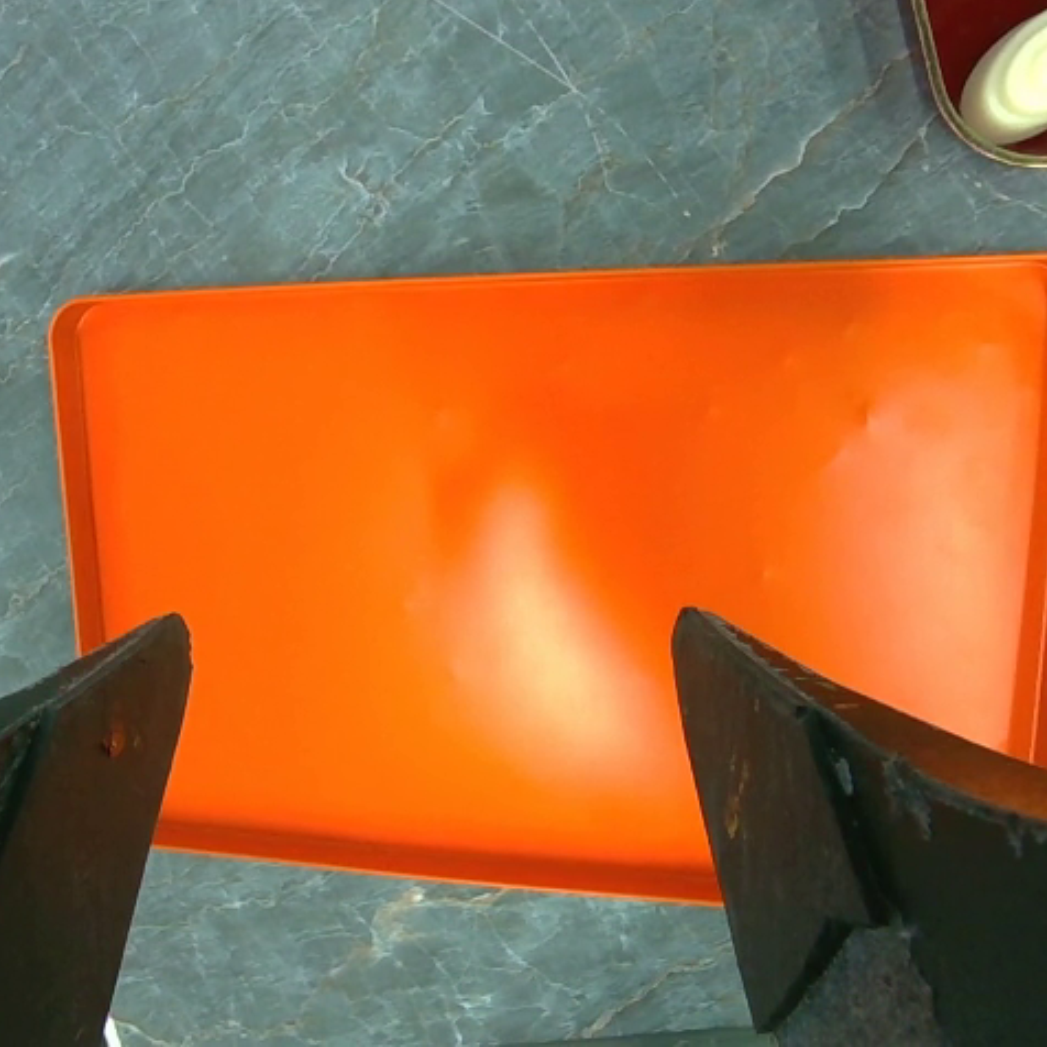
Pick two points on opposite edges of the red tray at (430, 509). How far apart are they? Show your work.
Actual size ≈ 20.9 cm
Opposite edges: (575, 273), (599, 892)
Size in pixels = √((599 − 575)² + (892 − 273)²) = 619 px
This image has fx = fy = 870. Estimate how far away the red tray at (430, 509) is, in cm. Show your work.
Depth = focal length × actual size ÷ size in pixels = 870 × 20.9 ÷ 619 = 29.4 cm
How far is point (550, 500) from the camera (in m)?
0.28
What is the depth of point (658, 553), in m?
0.28
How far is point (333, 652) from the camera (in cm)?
30.7
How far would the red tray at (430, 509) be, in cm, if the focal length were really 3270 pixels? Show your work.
Depth = focal length × actual size ÷ size in pixels = 3270 × 20.9 ÷ 619 = 110.4 cm
